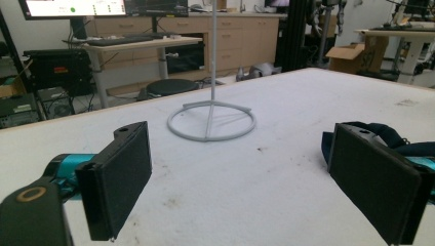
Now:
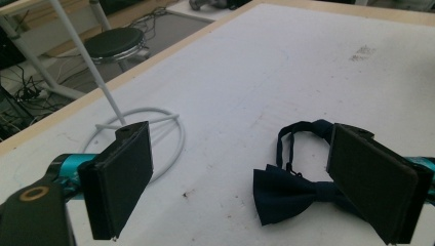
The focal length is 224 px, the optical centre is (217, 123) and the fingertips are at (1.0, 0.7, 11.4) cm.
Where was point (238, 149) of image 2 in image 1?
[302, 133]
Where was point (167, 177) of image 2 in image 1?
[243, 139]
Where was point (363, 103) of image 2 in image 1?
[411, 127]
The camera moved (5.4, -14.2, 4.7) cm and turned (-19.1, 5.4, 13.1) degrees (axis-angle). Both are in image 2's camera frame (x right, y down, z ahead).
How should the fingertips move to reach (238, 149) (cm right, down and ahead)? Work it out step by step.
Match in image 1: (302, 133)
Lens distortion: small
With the camera's turn undone = (302, 133) rotated by (19.1, -5.4, -13.1) degrees = (274, 40)
Disparity in y = 40 - 149 = -109 px
Pixels from centre = 40 - 123 = -83 px
Depth = (focal length × move down - pixels from centre × move ahead) / disparity = (224 × (-14.2) - (-83) × 4.7) / (-109) = (-3180.8 - (-390.1)) / (-109) = -2790.7 / (-109) = 25.6 cm
Right of the camera = (x - centre x) × depth / focal length = (238 - 217) × 25.6 / 224 = 2.4 cm
Down from the camera = (y - centre y) × depth / focal length = (149 - 123) × 25.6 / 224 = 3.0 cm
Offset = (right, down, depth) - fingertips = (2.4, 3.0, 25.6) - (1.0, 0.7, 11.4) = (1.4, 2.3, 14.2) cm
Would the fingertips close on that exact spot? no
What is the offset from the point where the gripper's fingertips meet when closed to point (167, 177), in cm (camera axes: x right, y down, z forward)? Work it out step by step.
Match in image 1: (243, 139)
Lens distortion: small
With the camera's turn undone = (243, 139) rotated by (19.1, -5.4, -13.1) degrees = (217, 60)
Disparity in y = 60 - 177 = -117 px
Pixels from centre = 60 - 123 = -63 px
Depth = (focal length × move down - pixels from centre × move ahead) / disparity = (224 × (-14.2) - (-63) × 4.7) / (-117) = (-3180.8 - (-296.1)) / (-117) = -2884.7 / (-117) = 24.7 cm
Right of the camera ≈ -5.5 cm
Down from the camera ≈ 6.1 cm
Offset = (right, down, depth) - fingertips = (-5.5, 6.1, 24.7) - (1.0, 0.7, 11.4) = (-6.5, 5.4, 13.3) cm
Would the fingertips close on that exact spot? no
